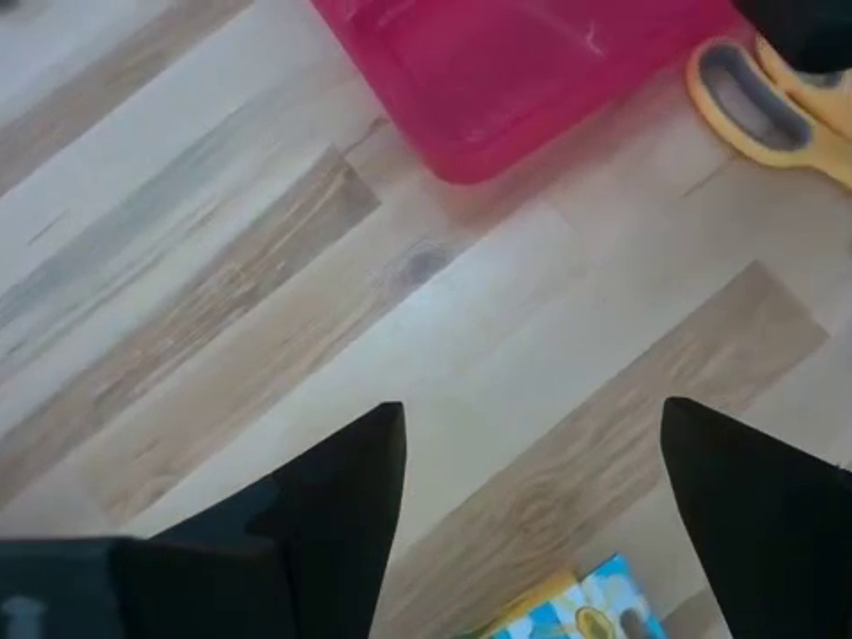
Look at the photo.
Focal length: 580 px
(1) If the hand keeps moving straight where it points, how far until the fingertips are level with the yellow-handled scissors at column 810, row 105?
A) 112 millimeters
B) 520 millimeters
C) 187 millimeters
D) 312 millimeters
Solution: C
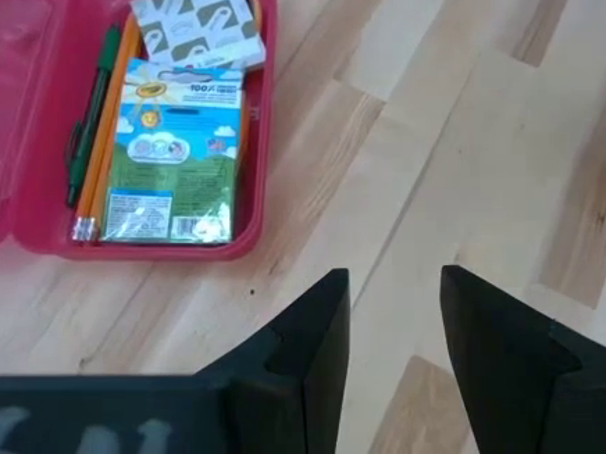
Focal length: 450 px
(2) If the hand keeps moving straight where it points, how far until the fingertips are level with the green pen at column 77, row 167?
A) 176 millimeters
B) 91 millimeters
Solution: A
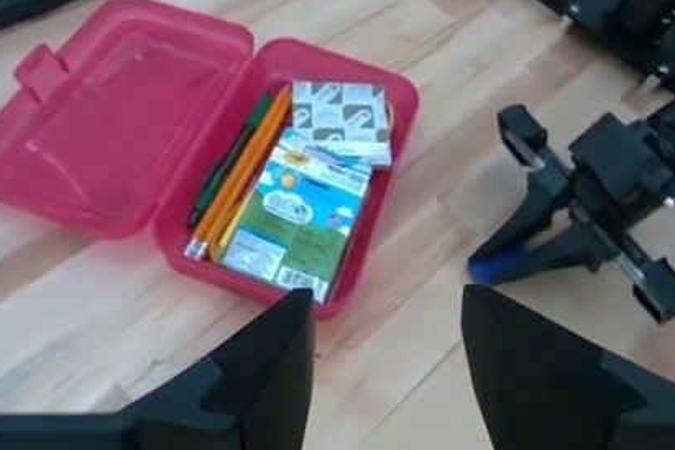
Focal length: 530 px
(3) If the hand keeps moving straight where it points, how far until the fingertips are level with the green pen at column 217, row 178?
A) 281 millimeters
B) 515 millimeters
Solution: A
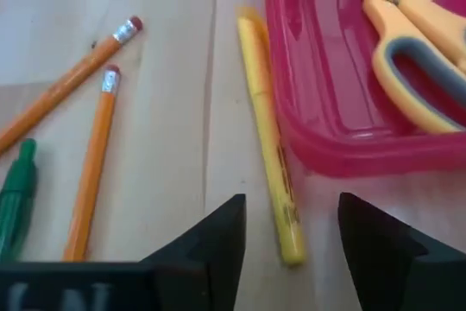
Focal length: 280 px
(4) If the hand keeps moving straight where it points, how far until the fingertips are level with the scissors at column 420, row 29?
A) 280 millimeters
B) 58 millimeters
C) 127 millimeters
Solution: B
